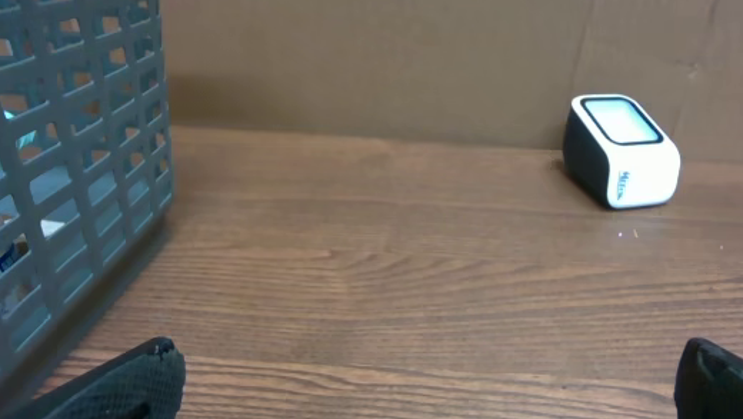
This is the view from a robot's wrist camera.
Question: What lateral offset do the fingertips have to make up to be aligned with the basket at (69, 199)?
Answer: left: 0.205 meters

Question: Along the approach direction, how far is the basket at (69, 199) past the fingertips?
Answer: around 0.167 meters

